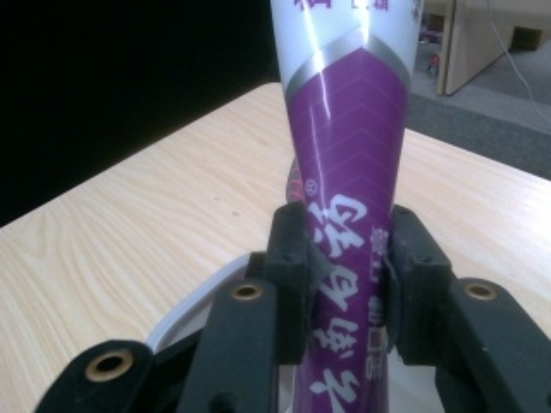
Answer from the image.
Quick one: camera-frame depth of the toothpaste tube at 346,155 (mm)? Close to 77 millimetres.
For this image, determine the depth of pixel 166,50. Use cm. 52.6 centimetres.
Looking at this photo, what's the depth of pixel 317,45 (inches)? About 2.9 inches from the camera.
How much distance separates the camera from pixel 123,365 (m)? Depth: 0.059 metres.
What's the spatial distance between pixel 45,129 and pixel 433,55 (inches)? That's roughly 77.6 inches.
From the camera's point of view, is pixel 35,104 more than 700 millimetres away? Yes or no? no
